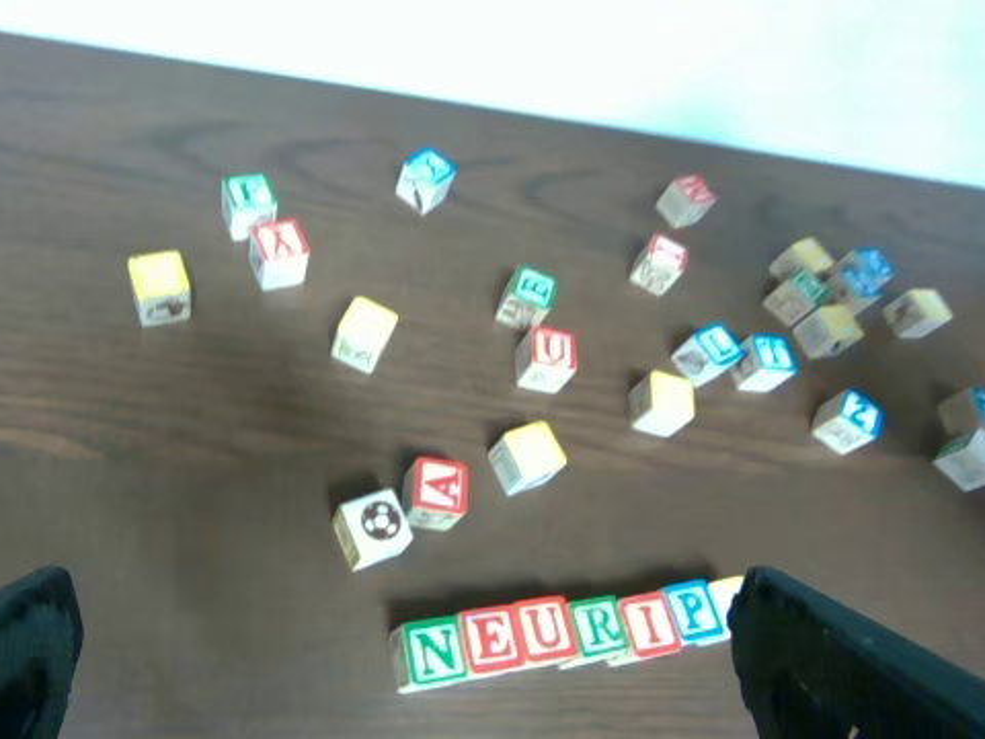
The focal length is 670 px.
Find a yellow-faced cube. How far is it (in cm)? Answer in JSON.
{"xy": [528, 458], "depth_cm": 38.7}
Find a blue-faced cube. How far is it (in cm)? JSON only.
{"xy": [427, 173], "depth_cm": 49.1}
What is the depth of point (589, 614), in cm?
34.8
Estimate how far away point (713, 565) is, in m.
0.415
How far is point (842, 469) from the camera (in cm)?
48.2
